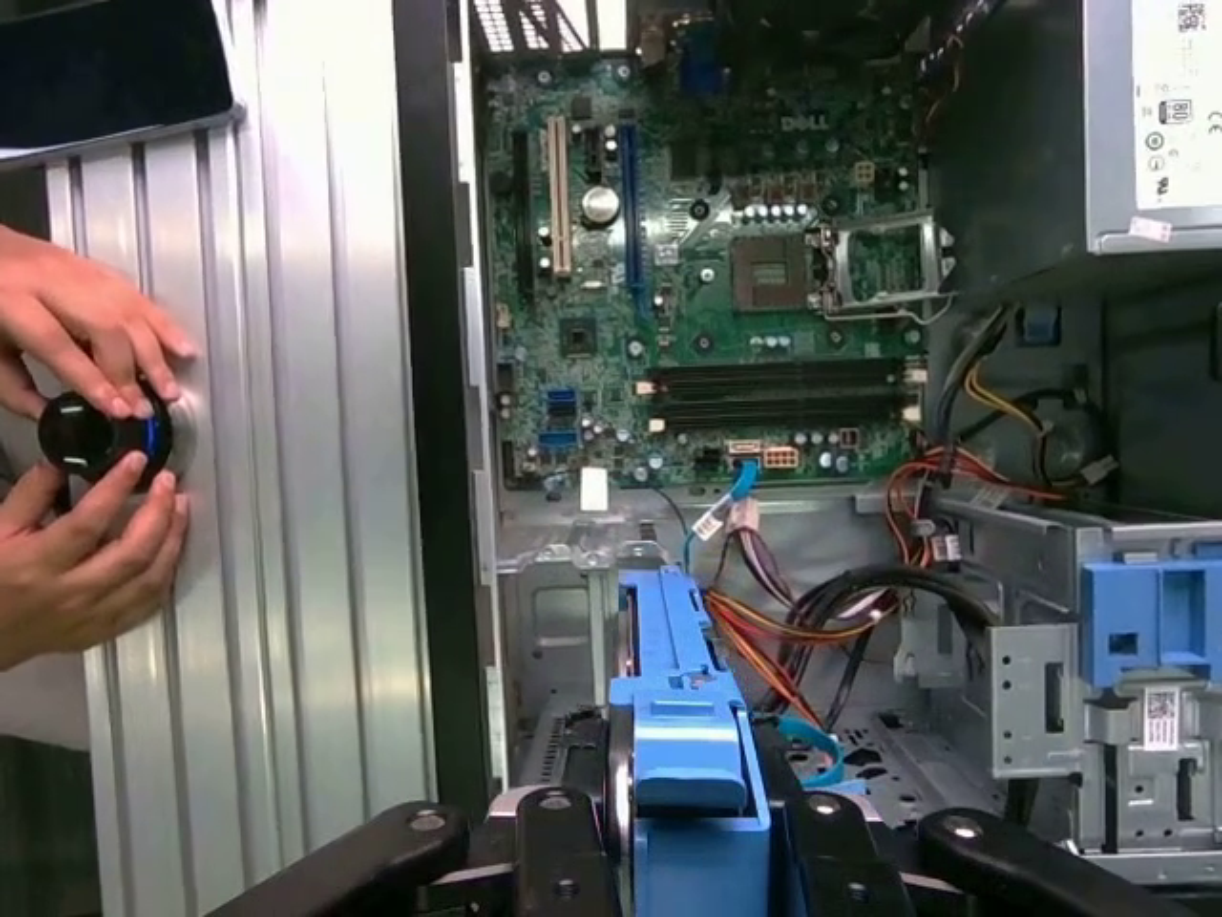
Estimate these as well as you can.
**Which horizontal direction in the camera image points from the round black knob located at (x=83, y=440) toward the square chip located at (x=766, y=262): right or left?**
Right.

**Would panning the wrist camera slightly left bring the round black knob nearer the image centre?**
Yes.

